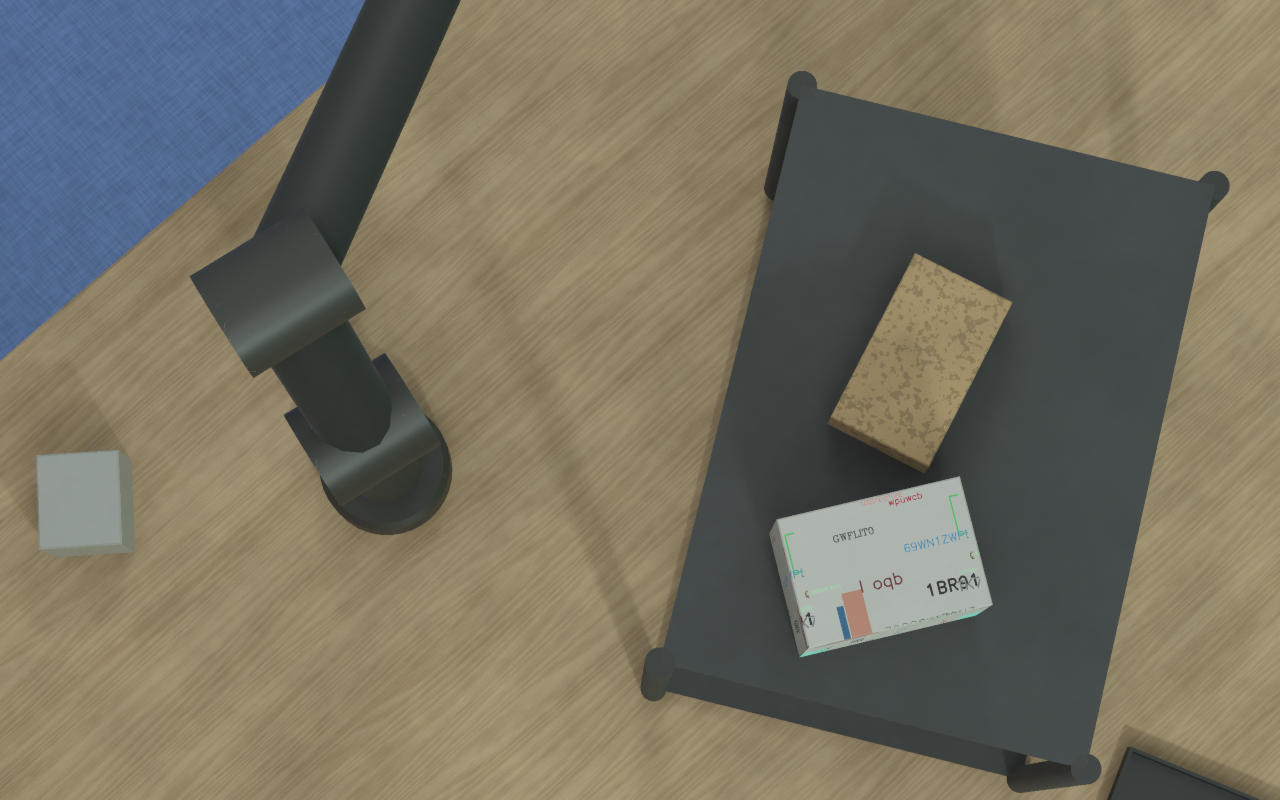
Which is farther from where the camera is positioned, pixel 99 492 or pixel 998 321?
pixel 99 492

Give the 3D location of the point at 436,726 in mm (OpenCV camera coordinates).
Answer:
(-131, 210, 1784)

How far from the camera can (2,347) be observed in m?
2.594

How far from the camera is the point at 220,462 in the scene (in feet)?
5.937

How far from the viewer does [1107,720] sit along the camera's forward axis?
178.8 centimetres

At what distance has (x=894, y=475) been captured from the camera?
155.6cm

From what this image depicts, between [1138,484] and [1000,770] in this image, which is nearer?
[1138,484]

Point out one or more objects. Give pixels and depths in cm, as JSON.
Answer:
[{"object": "box", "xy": [880, 566], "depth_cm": 147.5}]

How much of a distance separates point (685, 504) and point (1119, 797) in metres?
0.337

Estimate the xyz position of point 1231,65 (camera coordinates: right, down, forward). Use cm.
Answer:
(39.7, -22.5, 185.8)

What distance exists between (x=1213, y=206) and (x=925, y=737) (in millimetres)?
402

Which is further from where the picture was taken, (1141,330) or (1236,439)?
(1236,439)

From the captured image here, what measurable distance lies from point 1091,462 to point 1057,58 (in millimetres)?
400

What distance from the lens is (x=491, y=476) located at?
71.25 inches

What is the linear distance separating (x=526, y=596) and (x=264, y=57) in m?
1.000

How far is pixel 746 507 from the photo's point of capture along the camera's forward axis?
5.094 feet

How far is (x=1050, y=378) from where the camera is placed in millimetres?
1566

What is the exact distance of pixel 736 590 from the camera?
60.83 inches
